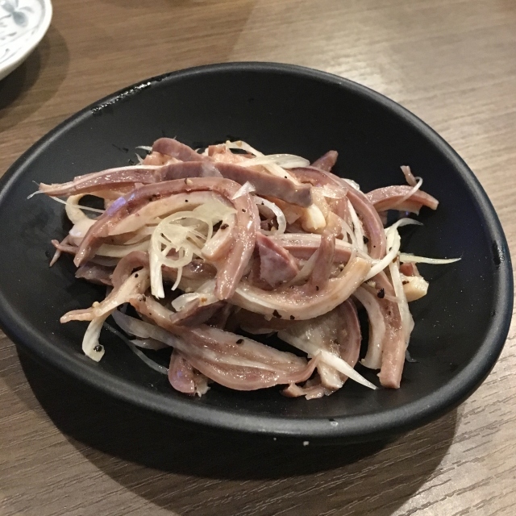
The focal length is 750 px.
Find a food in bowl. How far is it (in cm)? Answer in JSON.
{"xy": [246, 267], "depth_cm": 21.5}
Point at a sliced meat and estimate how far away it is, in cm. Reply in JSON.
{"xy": [226, 353], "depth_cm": 22.1}
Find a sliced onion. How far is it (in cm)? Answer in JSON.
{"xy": [326, 358], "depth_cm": 21.9}
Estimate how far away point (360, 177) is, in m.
0.278
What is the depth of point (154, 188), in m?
0.230
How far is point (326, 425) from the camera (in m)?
0.190
